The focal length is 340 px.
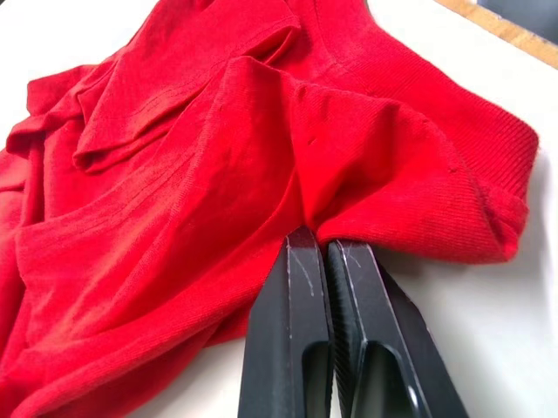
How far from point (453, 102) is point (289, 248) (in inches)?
2.69

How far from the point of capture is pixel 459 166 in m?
0.077

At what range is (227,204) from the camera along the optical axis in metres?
0.103

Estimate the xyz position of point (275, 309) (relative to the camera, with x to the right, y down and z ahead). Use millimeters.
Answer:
(-1, 19, 62)

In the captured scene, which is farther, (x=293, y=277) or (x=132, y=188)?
(x=132, y=188)

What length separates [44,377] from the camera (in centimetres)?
10.4

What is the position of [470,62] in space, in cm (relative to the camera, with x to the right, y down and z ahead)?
(6.7, -5.1, 11.8)

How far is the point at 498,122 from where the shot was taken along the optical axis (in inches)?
3.50

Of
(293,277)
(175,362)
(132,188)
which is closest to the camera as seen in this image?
(293,277)

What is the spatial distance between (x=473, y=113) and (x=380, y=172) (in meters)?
0.032

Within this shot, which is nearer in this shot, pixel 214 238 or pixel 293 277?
pixel 293 277

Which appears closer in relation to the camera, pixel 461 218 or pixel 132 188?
pixel 461 218

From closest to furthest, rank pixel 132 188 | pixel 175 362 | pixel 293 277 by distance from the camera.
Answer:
pixel 293 277
pixel 175 362
pixel 132 188

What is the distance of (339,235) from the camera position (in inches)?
3.08

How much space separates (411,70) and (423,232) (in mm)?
66

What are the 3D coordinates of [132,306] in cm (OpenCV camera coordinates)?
(-4.2, 2.9, 10.0)

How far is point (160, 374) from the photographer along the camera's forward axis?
3.95 inches

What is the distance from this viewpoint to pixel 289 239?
0.256ft

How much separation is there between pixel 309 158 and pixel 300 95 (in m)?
0.022

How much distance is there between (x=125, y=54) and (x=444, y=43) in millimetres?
145

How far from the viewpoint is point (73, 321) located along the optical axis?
11.3 cm

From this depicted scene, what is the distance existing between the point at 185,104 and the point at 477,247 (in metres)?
0.137

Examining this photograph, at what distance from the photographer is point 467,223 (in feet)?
0.227
